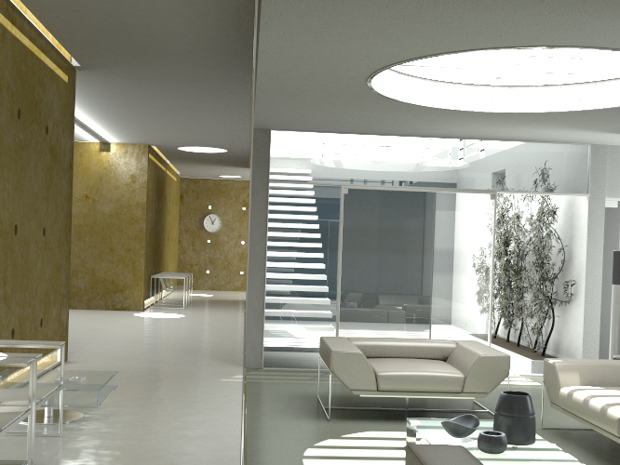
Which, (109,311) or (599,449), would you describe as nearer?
(599,449)

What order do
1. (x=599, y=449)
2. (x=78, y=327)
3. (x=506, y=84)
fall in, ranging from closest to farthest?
(x=599, y=449) → (x=506, y=84) → (x=78, y=327)

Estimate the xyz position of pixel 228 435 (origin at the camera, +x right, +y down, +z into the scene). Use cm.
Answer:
(-59, 148, 595)

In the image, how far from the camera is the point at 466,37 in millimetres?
5070

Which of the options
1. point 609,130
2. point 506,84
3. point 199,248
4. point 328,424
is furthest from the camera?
point 199,248

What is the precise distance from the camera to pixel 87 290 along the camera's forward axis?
53.0ft

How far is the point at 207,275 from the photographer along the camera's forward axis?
2423 centimetres

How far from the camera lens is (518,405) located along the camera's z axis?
5119 mm

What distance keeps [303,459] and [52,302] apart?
4.22 m

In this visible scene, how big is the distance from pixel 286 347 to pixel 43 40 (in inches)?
162

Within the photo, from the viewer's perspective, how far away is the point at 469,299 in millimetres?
9442

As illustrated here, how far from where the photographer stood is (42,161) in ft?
26.2

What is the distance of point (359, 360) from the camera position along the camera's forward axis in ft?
21.6

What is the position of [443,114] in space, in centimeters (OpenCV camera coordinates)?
(128, -112, 794)

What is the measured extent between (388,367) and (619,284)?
9.37 feet

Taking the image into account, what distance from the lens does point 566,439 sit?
20.4 feet

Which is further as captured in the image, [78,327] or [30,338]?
[78,327]

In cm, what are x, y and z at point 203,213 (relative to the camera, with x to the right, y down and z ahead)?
(-313, -56, 2426)

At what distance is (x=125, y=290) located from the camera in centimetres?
1621

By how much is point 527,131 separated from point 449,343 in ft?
8.91

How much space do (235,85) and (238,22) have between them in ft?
9.19

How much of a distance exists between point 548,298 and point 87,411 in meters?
5.96

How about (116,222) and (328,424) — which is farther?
(116,222)
